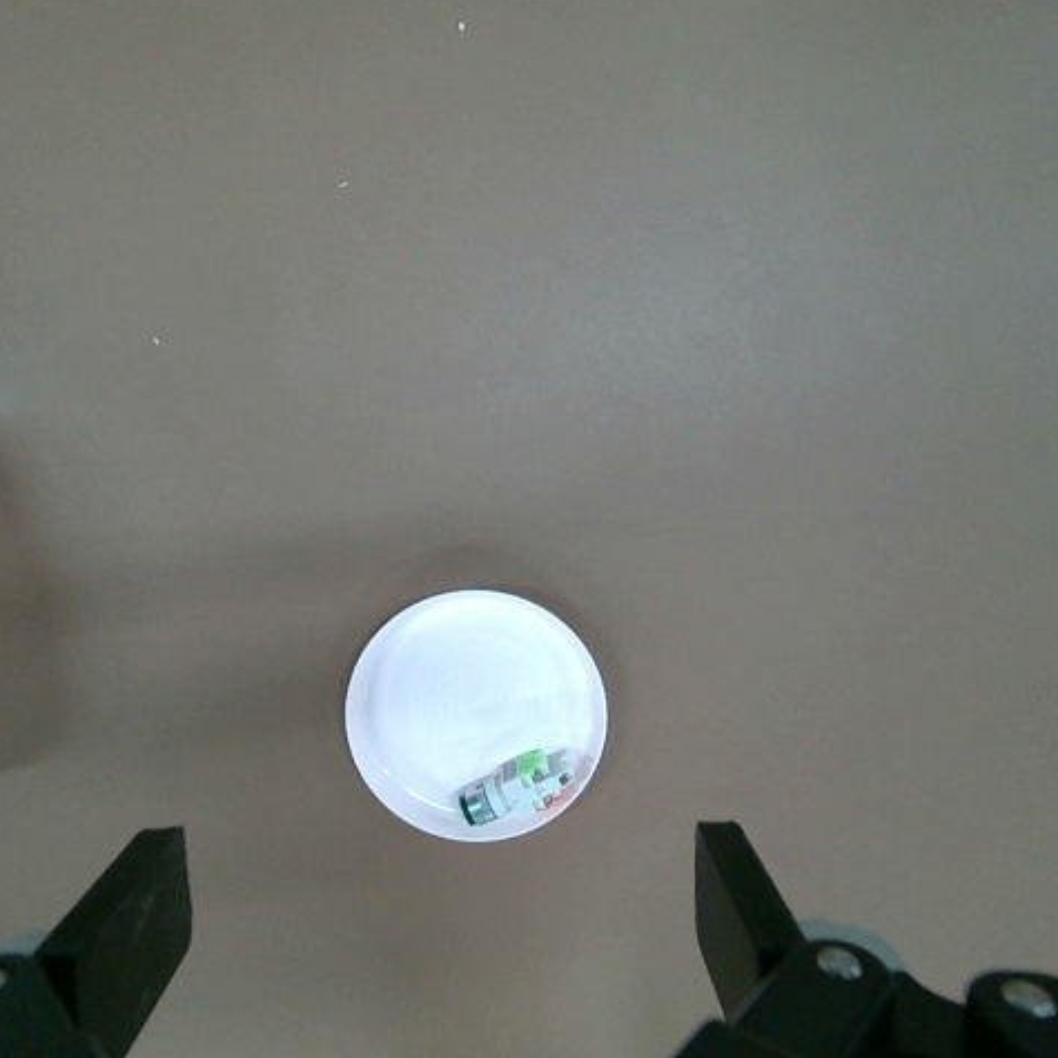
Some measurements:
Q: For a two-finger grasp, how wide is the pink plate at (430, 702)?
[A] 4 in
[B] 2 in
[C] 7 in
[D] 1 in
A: C
